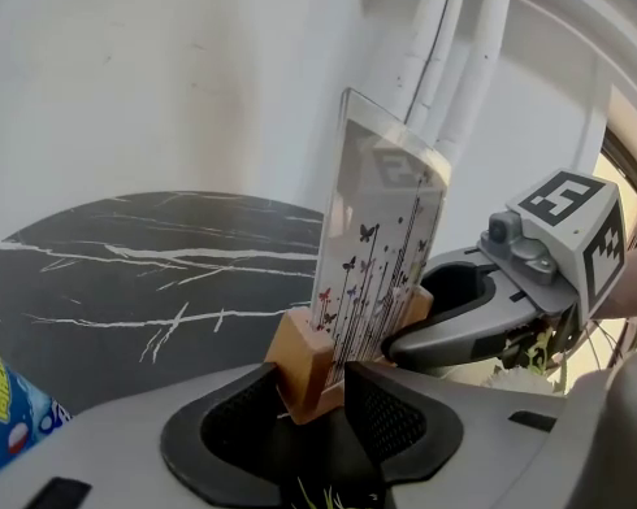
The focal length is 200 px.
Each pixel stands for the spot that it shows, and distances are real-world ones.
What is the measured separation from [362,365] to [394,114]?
2.100ft

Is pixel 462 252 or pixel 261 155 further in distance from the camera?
pixel 261 155

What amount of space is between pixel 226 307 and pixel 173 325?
1.72 inches

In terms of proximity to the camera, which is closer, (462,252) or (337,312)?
(337,312)

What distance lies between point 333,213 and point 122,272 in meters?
0.192

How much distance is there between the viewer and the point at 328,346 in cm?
8.1

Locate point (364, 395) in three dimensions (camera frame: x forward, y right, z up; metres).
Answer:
(0.075, 0.021, -0.062)

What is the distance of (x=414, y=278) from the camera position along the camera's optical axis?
0.115 meters

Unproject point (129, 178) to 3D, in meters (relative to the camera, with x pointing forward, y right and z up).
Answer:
(0.241, -0.317, 0.137)

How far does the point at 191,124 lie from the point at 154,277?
0.330m

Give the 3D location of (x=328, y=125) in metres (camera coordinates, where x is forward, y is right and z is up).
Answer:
(0.701, 0.043, 0.507)

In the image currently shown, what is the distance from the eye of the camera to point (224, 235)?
0.783 ft

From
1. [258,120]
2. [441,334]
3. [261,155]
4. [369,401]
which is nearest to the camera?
[369,401]

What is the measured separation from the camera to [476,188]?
587 millimetres

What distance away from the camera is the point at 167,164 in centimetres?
29.3

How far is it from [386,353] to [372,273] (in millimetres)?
58

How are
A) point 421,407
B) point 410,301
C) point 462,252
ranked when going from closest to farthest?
point 421,407 < point 410,301 < point 462,252

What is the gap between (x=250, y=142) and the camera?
17.74 inches

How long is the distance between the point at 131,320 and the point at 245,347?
86 mm

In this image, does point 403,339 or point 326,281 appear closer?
point 326,281

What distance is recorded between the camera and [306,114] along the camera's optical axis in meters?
0.584

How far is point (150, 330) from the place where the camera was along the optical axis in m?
0.101

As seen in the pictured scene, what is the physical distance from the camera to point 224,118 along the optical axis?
35.4cm
